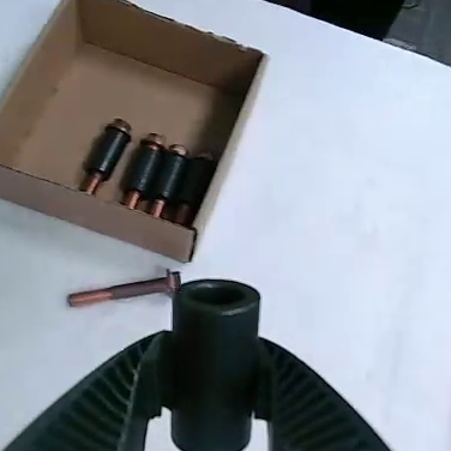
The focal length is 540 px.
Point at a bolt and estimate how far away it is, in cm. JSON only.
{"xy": [124, 290], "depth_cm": 35.6}
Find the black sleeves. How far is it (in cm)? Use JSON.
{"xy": [149, 174], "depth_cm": 38.1}
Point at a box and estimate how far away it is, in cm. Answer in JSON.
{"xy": [76, 208], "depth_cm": 35.5}
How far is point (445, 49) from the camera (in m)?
1.346
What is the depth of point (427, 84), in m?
0.459
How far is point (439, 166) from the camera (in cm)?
43.5
